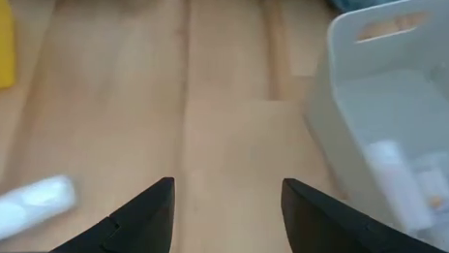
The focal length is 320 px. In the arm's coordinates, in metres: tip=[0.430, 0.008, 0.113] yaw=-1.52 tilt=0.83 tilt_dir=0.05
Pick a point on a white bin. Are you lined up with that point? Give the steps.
White bin: pixel (416, 86)
Spot straight below the gripper: (219, 243)
Gap right in the picture ≈ 0.176 m
Gap up in the picture ≈ 0.130 m
Picture right, in the arm's axes = (cos(yaw), sin(yaw)) = (cos(-1.52), sin(-1.52)) = (0.051, -0.999)
Picture up, in the arm's axes = (-sin(yaw), cos(yaw)) = (0.999, 0.051)
Move = gap right × picture right + gap up × picture up = 0.176 × (0.051, -0.999) + 0.130 × (0.999, 0.051) = (0.139, -0.169) m
Target = tip + move = (0.430, 0.008) + (0.139, -0.169) = (0.569, -0.161) m
Length of the move = √(0.139² + (-0.169)²) = 0.219 m
Lined up (within 0.02 m)? 0.219 ≥ 0.02, so no
